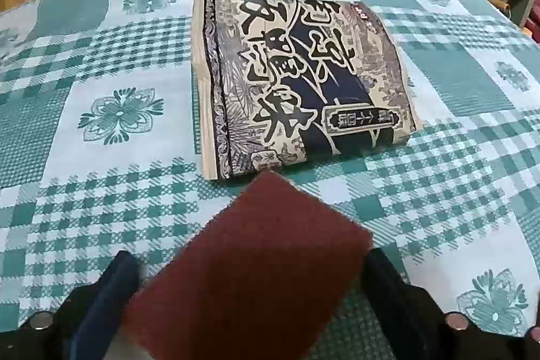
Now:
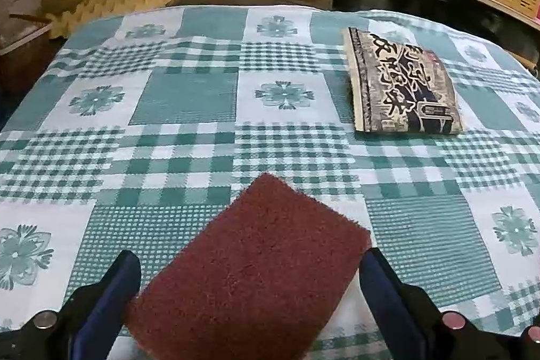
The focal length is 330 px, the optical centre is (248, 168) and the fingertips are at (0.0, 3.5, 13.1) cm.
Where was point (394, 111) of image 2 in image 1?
[275, 133]
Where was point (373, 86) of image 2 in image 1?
[232, 92]
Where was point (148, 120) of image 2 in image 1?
out of view
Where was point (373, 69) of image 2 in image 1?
[233, 59]
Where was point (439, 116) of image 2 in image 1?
[367, 127]
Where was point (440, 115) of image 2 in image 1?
[369, 124]
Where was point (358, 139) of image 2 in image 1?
[212, 190]
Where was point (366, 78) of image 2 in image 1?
[220, 78]
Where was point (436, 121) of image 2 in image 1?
[362, 135]
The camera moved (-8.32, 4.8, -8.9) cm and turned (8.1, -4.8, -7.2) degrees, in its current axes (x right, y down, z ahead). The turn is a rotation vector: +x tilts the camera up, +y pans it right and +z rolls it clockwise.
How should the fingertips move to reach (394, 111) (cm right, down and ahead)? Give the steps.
Match in image 1: (275, 133)
Lens distortion: too large to triangulate
Depth ~ 22.0 cm
Right of the camera ~ 10.6 cm
Down from the camera ~ -4.1 cm
From the fingertips = (right, down, depth) - fingertips = (10.6, -4.1, 22.0) - (0.0, 3.5, 13.1) = (10.6, -7.6, 8.9) cm
Between the fingers? no
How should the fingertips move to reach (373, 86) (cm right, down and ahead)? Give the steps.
Match in image 1: (232, 92)
Lens distortion: too large to triangulate
Depth ~ 22.3 cm
Right of the camera ~ 9.1 cm
Down from the camera ~ -6.0 cm
From the fingertips = (right, down, depth) - fingertips = (9.1, -6.0, 22.3) - (0.0, 3.5, 13.1) = (9.1, -9.5, 9.2) cm
Between the fingers? no
